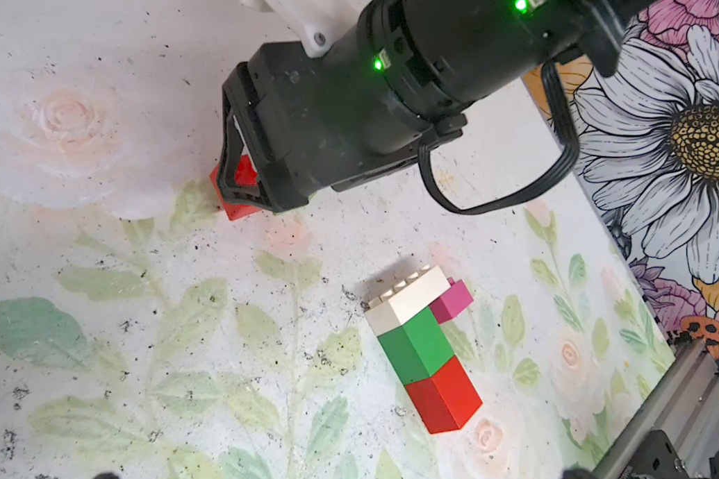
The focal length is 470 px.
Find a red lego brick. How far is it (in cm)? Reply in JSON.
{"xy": [442, 396], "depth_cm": 32.4}
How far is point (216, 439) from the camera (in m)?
0.266
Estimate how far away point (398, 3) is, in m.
0.181
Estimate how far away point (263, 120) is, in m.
0.218
